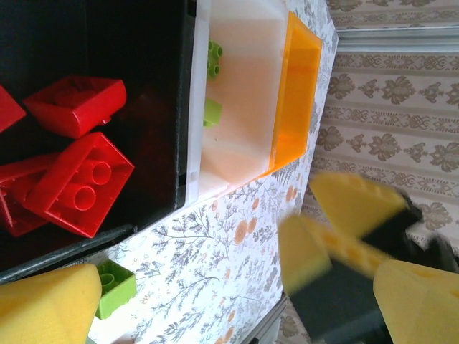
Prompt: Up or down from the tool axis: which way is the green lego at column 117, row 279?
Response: down

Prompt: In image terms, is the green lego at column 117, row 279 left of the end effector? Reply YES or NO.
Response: YES

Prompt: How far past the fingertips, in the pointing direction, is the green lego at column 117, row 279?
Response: about 0.085 meters

